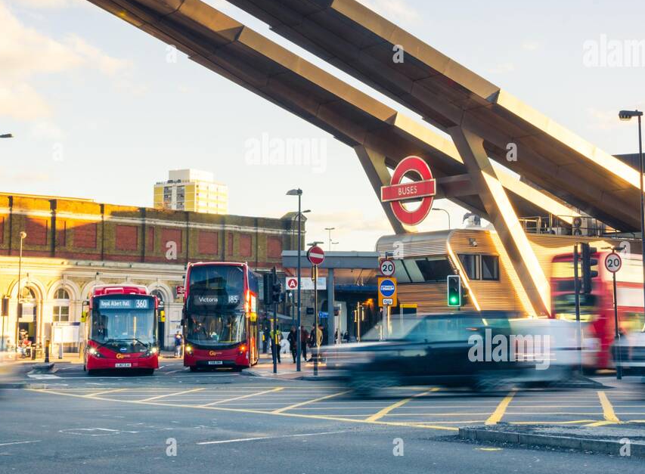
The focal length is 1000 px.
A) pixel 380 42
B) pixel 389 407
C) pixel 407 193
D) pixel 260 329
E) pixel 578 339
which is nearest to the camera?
pixel 389 407

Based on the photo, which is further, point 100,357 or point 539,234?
point 539,234

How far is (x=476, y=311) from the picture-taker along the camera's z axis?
22229 mm

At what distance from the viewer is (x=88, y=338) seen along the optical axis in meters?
35.4

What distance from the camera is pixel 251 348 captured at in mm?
38083

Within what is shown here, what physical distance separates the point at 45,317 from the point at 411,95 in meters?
35.1

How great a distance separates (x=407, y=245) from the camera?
47000 millimetres

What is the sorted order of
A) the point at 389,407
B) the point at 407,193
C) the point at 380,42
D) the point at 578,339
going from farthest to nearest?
the point at 407,193 → the point at 380,42 → the point at 578,339 → the point at 389,407

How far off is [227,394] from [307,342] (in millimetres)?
27931

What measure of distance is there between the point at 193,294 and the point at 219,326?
1.51m

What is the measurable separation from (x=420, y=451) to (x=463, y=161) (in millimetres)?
33949

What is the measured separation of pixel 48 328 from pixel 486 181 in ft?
115

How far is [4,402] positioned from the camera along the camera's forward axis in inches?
799

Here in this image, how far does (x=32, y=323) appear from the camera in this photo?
2594 inches

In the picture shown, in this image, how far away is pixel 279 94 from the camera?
147 feet

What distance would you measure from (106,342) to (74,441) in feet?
74.2

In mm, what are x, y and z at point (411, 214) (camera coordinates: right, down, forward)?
(4170, -1068, 47094)

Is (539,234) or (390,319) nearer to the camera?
(390,319)

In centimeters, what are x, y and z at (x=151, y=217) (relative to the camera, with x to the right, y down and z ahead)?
(-1310, -150, 7646)

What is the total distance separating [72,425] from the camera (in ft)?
49.9

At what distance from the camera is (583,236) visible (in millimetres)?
55054

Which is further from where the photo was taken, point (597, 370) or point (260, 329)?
point (260, 329)

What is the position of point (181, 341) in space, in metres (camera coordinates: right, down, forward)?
(-9.30, 6.85, 65.99)
